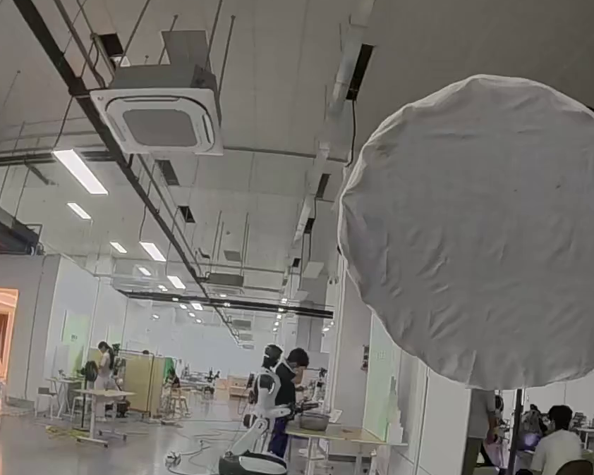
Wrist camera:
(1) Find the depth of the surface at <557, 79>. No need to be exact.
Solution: ~454 cm
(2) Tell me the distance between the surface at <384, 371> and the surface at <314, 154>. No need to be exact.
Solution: ~423 cm
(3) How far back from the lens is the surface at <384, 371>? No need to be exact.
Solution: ~396 cm
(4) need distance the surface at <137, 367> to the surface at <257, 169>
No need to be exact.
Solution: ~423 cm
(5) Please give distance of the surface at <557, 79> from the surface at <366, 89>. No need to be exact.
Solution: ~264 cm
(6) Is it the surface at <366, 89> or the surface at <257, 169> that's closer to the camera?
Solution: The surface at <366, 89>
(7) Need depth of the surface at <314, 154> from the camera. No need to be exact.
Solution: ~705 cm
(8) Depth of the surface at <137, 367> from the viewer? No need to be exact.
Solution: ~634 cm
